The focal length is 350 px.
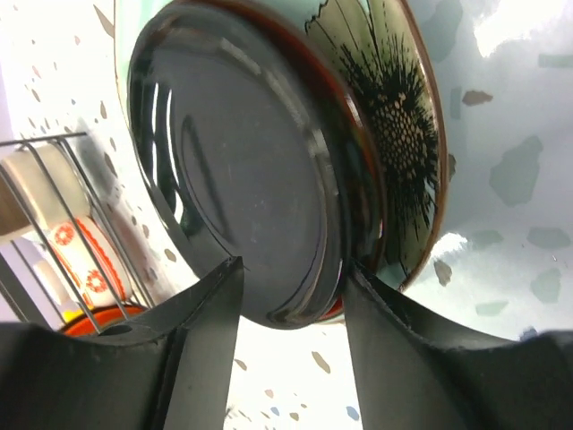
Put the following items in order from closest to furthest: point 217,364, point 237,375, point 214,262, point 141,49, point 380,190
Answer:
point 217,364 → point 380,190 → point 141,49 → point 214,262 → point 237,375

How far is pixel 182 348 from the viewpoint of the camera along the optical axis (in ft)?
0.229

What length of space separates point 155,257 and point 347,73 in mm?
302

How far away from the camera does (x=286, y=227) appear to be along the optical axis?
154 millimetres

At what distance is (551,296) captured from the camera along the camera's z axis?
12.6 cm

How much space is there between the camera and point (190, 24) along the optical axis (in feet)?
0.414

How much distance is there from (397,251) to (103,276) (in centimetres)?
30.0

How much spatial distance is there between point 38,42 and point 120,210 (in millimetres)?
164

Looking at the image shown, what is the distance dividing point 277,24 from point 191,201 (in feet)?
0.375

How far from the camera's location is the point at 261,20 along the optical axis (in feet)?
0.370

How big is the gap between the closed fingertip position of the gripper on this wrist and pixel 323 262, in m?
0.019

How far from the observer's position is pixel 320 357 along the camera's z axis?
246mm

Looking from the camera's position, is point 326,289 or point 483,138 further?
point 326,289

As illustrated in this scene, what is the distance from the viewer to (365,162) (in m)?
0.116

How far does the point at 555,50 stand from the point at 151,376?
126 millimetres

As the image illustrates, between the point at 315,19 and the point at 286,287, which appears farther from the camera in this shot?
the point at 286,287

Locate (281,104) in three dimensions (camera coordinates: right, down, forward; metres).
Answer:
(-0.004, -0.039, 0.119)

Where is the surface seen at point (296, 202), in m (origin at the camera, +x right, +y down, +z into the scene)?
(0.001, -0.007, 0.143)

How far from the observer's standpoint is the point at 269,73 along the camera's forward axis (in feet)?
0.370

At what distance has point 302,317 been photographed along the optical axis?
0.162m

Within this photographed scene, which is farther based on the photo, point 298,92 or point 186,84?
point 186,84

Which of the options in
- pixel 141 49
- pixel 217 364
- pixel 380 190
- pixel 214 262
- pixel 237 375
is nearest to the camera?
pixel 217 364

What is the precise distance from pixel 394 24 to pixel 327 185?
5.0 centimetres

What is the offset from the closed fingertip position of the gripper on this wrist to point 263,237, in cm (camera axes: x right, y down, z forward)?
(-1.3, -1.0, 1.9)

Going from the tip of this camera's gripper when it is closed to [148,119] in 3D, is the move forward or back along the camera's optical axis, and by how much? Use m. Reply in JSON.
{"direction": "forward", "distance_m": 0.030}

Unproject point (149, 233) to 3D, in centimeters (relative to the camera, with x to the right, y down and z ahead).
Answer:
(-14.2, 1.3, 34.4)

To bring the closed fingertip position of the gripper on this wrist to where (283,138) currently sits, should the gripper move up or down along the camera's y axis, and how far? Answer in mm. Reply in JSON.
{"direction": "up", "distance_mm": 49}
